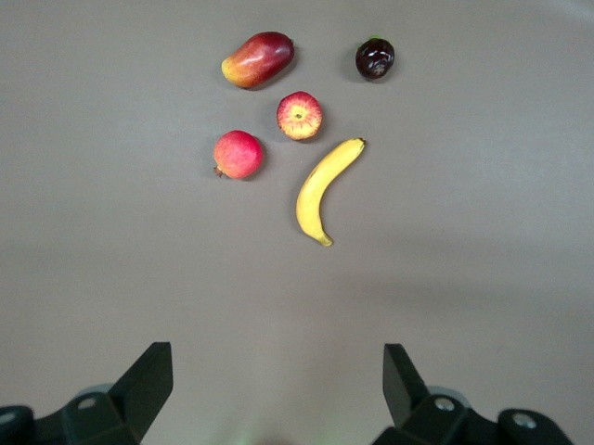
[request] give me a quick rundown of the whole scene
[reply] A handful of fruit-like items sit on a plain grey surface, including a yellow banana, a red and yellow apple and a shiny dark round one with a green top. They're grouped in the upper middle of the view. Two black gripper fingers show at the bottom corners, not holding anything.
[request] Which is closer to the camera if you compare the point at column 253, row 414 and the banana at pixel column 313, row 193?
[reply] the banana at pixel column 313, row 193
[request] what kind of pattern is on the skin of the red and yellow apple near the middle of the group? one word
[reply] Streaks
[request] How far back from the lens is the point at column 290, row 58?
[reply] 58.0cm
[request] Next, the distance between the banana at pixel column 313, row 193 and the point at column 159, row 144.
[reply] 29.5cm
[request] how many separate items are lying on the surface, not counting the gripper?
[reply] Five items
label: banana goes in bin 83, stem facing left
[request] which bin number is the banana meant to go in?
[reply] Bin 83
